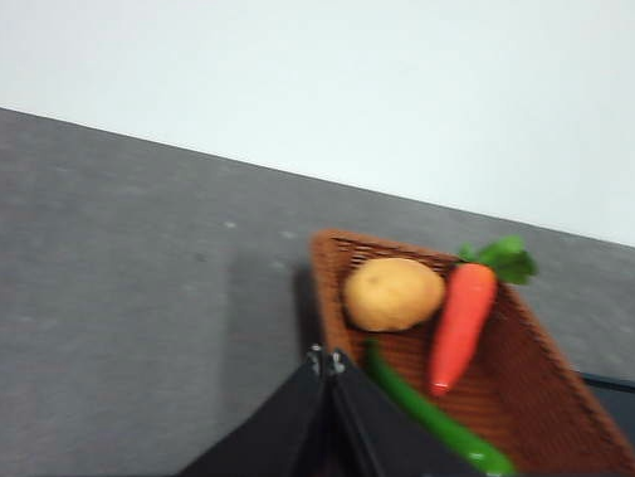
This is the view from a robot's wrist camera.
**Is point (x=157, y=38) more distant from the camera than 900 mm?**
No

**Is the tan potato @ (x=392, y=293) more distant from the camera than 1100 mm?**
No

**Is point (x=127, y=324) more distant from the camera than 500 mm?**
No

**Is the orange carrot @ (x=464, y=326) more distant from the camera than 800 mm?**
No

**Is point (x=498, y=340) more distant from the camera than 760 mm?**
No

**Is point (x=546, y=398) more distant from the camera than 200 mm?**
Yes

